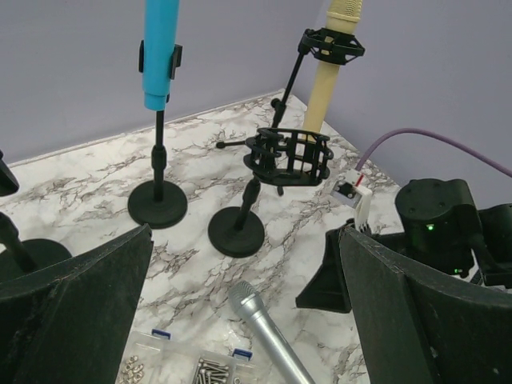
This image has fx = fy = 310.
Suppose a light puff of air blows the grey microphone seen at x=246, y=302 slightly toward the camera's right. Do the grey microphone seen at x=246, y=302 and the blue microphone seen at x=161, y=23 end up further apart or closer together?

further apart

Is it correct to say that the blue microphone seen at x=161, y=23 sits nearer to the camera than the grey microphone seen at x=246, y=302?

yes

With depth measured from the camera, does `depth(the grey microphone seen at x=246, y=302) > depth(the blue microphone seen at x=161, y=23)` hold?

yes

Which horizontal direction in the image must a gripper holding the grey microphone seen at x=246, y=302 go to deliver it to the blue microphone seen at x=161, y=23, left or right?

left

